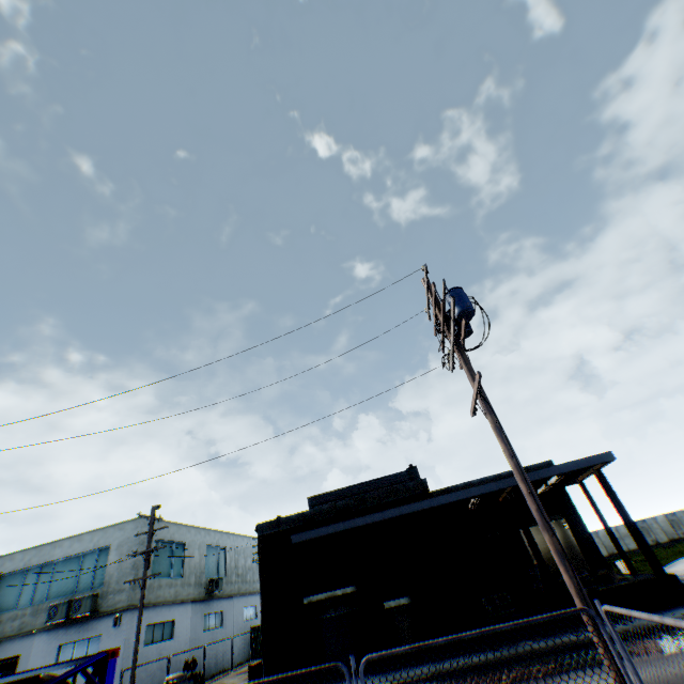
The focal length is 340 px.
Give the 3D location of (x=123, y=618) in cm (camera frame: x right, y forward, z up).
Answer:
(-1325, 2073, -1675)

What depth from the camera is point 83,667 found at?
211 inches

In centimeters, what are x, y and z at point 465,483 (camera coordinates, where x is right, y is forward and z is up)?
(781, 2162, -895)

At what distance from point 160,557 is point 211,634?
8.47m

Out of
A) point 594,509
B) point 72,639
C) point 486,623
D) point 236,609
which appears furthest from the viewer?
point 236,609

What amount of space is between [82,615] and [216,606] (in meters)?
10.6

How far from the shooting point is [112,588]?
71.1 feet

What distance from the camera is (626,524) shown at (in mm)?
16031

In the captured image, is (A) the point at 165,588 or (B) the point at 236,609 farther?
(B) the point at 236,609

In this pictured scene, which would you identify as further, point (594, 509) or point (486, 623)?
point (594, 509)

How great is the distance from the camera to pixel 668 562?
28422mm

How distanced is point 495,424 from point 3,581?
34.9 meters

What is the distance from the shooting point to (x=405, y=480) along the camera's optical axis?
22.1 meters

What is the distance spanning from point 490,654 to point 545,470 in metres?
7.86

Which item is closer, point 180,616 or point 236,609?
point 180,616

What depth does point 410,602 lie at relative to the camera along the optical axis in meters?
16.0

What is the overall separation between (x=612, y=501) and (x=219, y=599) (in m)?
30.4

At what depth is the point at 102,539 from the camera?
2361 cm

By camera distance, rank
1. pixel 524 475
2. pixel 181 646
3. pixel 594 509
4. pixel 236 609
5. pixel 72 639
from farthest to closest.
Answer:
pixel 236 609 > pixel 181 646 > pixel 72 639 > pixel 594 509 > pixel 524 475

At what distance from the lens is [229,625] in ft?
96.8

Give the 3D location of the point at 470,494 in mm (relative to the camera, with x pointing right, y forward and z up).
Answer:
(6243, 16578, -7382)

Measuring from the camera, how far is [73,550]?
23.7 m

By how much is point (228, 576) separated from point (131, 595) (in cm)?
1174
